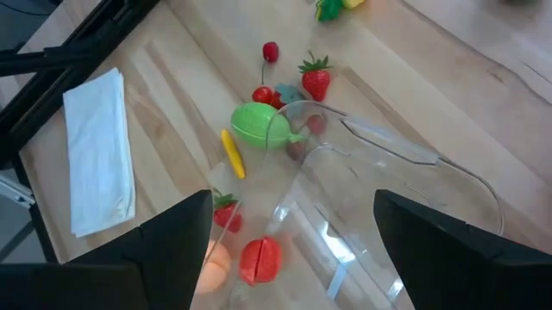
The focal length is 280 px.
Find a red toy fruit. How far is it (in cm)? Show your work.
Pixel: (261, 253)
Edges: (253, 240), (267, 282)
Size in pixels = sqrt((267 - 253)^2 + (282 - 240)^2) = 44 px
Actual size: about 4.2 cm
Distance from the camera = focal length * actual size / size in pixels = 280 * 4.2 / 44 = 26.7 cm
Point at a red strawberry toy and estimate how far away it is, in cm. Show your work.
Pixel: (315, 80)
Edges: (303, 76), (329, 76)
Size in pixels = 329 - 303 = 26 px
Actual size: about 2.9 cm
Distance from the camera = focal length * actual size / size in pixels = 280 * 2.9 / 26 = 31.2 cm
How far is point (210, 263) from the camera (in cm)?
29.8
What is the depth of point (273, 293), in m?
0.31
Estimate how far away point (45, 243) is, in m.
0.44
